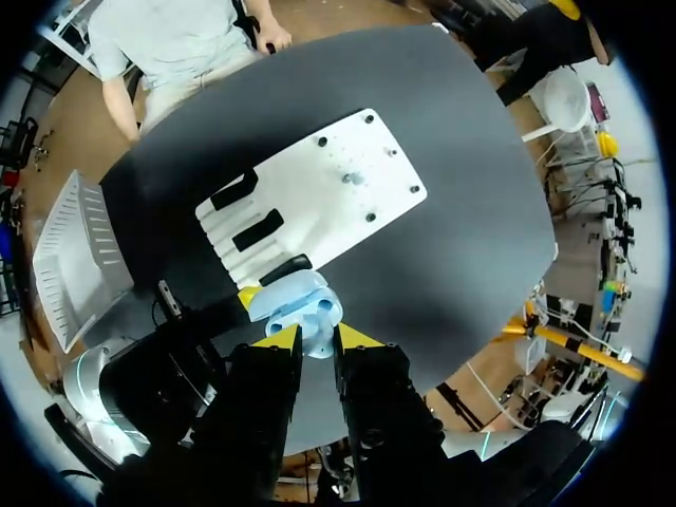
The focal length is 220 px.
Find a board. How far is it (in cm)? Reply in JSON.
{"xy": [338, 210], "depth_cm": 29.0}
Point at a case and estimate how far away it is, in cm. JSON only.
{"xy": [299, 301], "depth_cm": 12.5}
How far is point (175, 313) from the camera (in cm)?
13.5
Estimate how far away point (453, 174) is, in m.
0.313
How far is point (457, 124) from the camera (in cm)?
31.1
